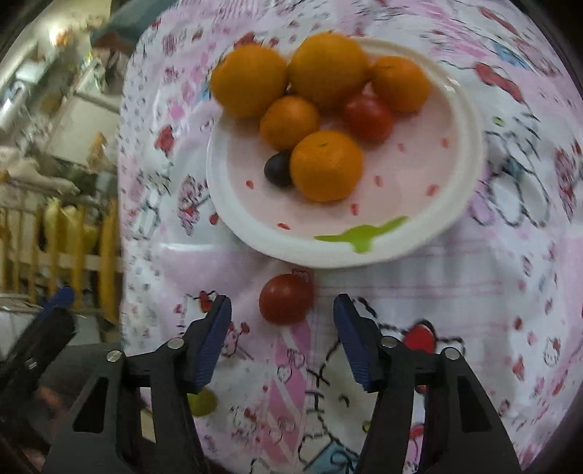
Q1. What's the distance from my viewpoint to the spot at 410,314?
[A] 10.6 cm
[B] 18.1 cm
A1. [A] 10.6 cm

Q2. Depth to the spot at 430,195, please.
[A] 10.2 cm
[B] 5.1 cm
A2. [A] 10.2 cm

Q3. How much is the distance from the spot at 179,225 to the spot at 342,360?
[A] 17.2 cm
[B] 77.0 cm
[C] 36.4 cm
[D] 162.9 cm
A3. [A] 17.2 cm

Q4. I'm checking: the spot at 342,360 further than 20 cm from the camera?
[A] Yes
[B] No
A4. [B] No

